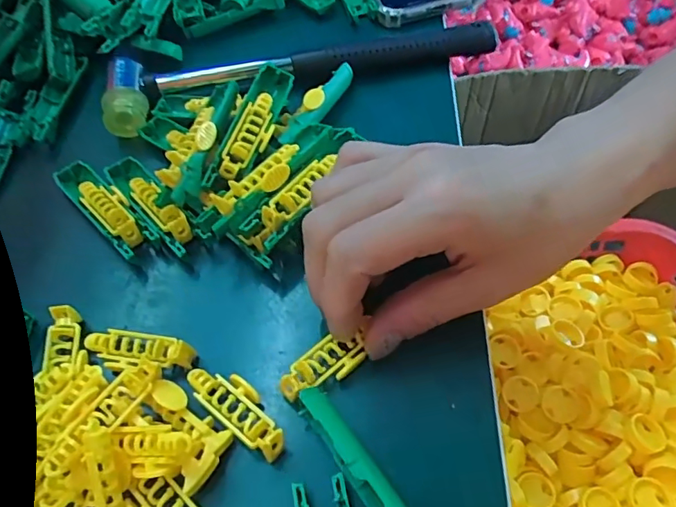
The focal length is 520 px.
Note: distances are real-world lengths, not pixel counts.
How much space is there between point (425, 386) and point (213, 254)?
12.3 centimetres

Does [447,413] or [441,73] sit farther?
[441,73]

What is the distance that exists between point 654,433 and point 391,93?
24.1 centimetres

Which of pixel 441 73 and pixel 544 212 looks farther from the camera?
pixel 441 73

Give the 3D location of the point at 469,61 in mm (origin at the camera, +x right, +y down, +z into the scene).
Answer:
(268, -389, 1061)

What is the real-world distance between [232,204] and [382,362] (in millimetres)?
97

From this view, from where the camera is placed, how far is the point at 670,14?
3.956 ft

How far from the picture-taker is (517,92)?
29.84 inches

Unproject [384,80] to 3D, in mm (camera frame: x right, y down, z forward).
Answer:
(29, -107, 324)

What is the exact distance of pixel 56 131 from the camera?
0.304 m

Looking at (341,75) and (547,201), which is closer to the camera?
(547,201)

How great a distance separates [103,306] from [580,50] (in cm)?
109.2

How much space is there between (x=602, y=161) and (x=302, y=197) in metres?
0.128

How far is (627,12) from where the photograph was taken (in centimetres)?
109.4

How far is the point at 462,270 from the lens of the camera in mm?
205

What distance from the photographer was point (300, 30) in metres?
0.357

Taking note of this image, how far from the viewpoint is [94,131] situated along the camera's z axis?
1.067 ft

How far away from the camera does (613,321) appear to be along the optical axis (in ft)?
1.046

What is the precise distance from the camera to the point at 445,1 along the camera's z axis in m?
0.351

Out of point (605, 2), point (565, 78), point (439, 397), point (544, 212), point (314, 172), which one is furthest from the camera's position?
point (605, 2)

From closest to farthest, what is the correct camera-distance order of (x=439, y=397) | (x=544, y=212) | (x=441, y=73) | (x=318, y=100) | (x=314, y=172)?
(x=544, y=212) < (x=439, y=397) < (x=314, y=172) < (x=318, y=100) < (x=441, y=73)

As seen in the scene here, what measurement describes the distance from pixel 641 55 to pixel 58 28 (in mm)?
1140

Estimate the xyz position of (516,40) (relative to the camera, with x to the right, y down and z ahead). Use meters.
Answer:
(0.359, -0.429, 1.052)
